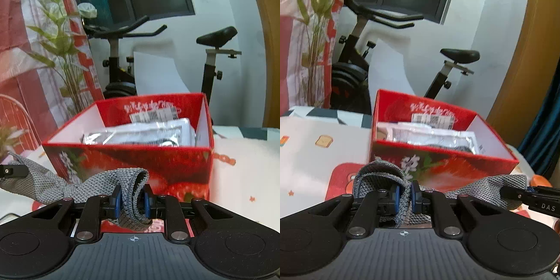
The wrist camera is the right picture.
Along the optical axis, the table at (295,155) is offset behind the grey knitted cloth at (478,187) by 5cm.
Along the optical axis, the surface at (430,43) is offset behind the red strawberry box at (450,166) by 77cm.
Along the optical axis, the surface at (414,50) is offset behind the surface at (395,105) by 64cm.
Along the optical axis, the surface at (537,90) is offset behind the surface at (411,138) by 34cm.
Along the optical axis, the surface at (414,20) is offset behind the surface at (305,196) by 35cm.
The distance of the table at (295,155) from the exercise bike at (356,64) is about 71cm.
The estimated depth of the exercise bike at (356,64) from the camera is 80cm.
